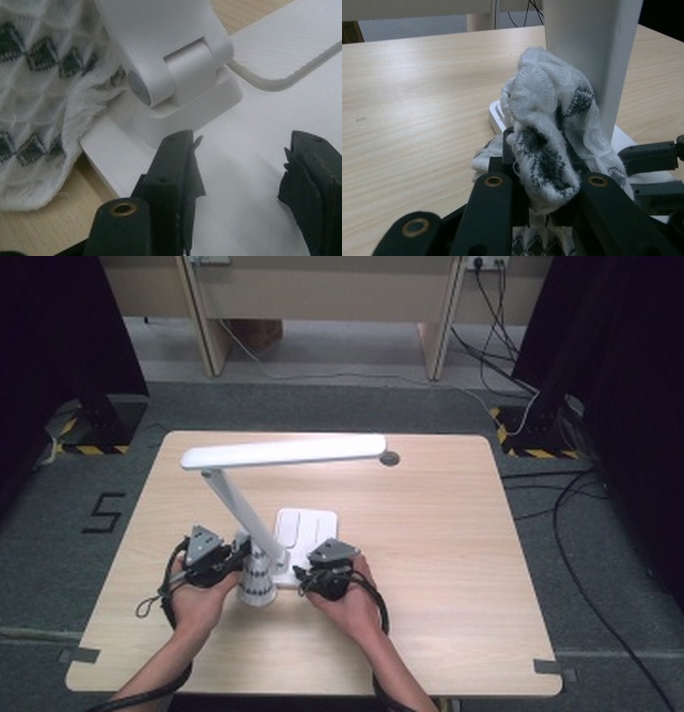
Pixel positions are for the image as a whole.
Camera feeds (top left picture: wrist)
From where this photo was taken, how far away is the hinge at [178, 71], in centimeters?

About 11.0 cm from the camera.

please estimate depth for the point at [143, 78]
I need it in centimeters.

Roughly 10.6 cm.

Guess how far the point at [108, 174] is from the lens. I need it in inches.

It's about 4.7 in away.

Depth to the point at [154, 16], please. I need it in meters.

Somewhere near 0.104 m.

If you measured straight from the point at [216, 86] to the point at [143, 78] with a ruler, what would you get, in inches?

About 1.3 in, straight-line.

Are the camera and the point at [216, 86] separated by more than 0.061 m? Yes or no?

yes

